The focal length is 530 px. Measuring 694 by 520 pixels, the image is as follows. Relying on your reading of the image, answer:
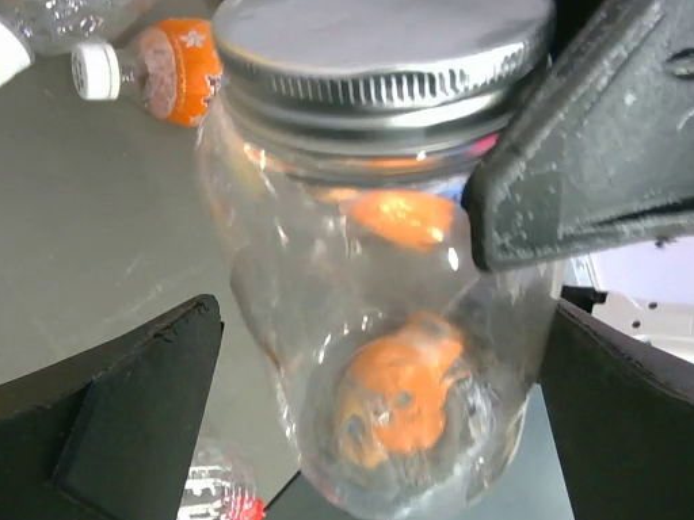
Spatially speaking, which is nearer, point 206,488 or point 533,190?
point 533,190

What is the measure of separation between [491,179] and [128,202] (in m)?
0.313

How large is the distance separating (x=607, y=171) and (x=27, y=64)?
0.960 feet

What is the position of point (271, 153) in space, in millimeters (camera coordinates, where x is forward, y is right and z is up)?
(73, -10, 15)

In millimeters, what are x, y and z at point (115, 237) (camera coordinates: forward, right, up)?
(331, -142, 14)

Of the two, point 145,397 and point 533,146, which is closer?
point 533,146

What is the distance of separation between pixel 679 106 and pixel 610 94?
13 mm

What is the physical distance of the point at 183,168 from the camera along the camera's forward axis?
36.0 centimetres

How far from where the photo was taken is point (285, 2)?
82 millimetres

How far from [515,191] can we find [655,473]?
0.167 ft

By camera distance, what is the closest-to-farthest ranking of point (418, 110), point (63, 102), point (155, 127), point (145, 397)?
point (418, 110) < point (145, 397) < point (63, 102) < point (155, 127)

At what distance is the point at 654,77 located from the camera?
0.066 m

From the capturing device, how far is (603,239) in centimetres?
7.3

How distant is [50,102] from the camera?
305 mm

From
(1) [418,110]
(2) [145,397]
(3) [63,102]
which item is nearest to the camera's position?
(1) [418,110]

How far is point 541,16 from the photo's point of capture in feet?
0.228

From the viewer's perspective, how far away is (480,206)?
65 millimetres

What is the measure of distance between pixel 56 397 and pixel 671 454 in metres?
0.090

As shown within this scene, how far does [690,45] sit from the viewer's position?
0.067 metres

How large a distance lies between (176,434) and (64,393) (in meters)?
0.043

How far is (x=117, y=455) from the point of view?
9.5 centimetres

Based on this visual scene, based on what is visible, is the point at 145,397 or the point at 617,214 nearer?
the point at 617,214

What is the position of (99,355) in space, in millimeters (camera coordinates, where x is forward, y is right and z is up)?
(102, -46, -18)
